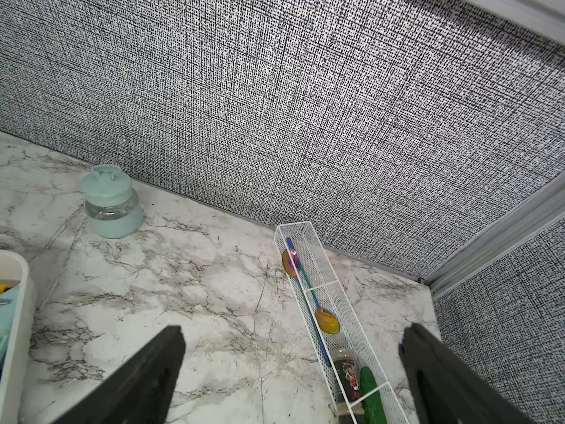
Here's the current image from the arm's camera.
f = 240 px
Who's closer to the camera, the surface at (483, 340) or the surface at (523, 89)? The surface at (523, 89), I think.
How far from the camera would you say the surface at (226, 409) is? Roughly 0.34 m.
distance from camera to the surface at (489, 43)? About 0.29 m.
